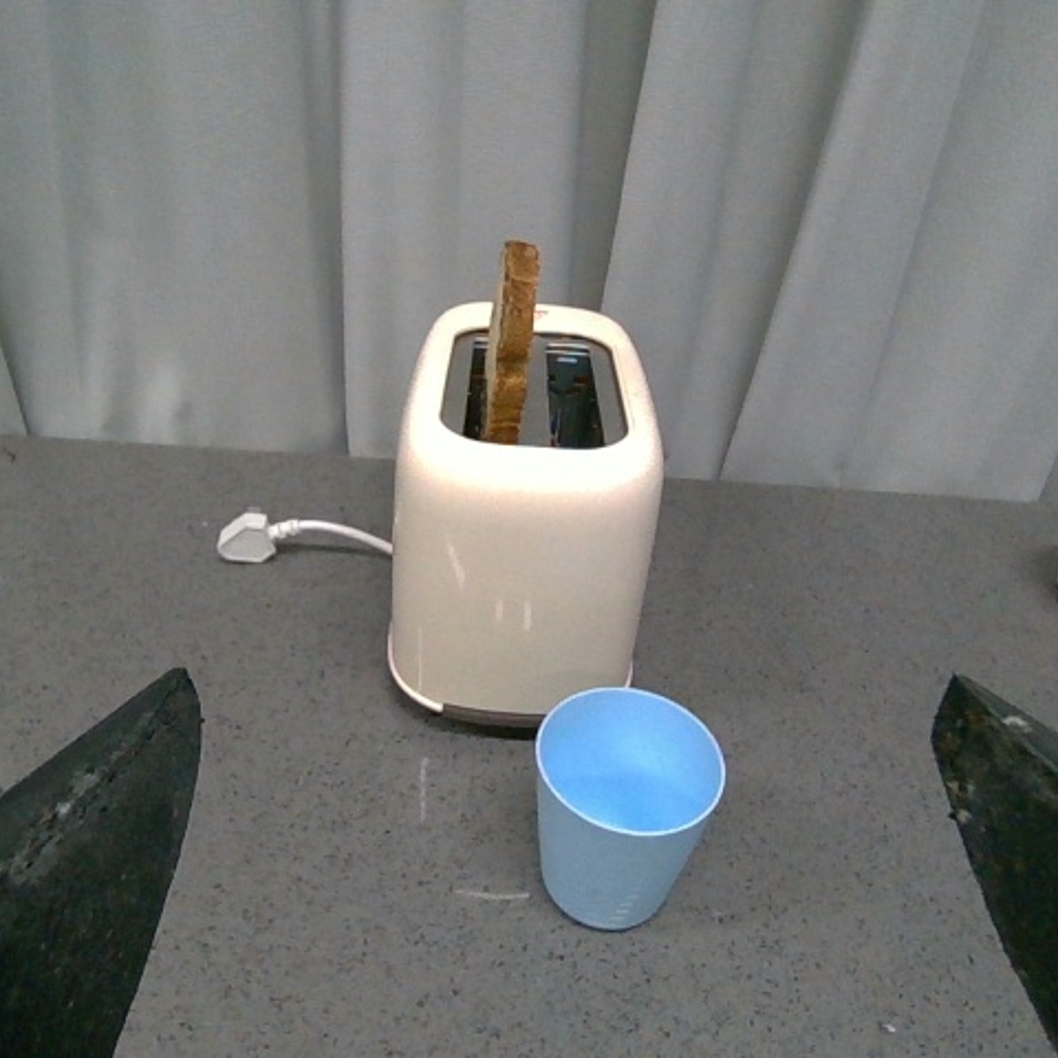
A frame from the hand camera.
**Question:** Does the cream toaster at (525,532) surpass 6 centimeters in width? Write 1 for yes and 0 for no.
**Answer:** 1

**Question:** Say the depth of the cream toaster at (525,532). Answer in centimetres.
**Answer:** ~40.2 centimeters

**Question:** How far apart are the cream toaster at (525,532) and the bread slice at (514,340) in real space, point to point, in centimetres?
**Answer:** ~8.6 centimeters

